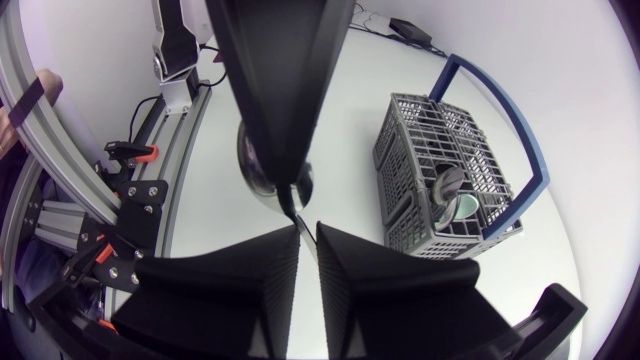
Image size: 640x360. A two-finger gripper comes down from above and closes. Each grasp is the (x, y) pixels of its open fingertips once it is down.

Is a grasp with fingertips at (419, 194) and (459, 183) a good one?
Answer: Yes

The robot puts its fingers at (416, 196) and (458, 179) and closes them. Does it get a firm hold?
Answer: Yes

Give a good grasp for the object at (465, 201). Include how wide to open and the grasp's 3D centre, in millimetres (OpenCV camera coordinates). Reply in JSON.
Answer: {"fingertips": [[433, 162], [459, 245]], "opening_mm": 88, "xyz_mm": [123, 29, 179]}

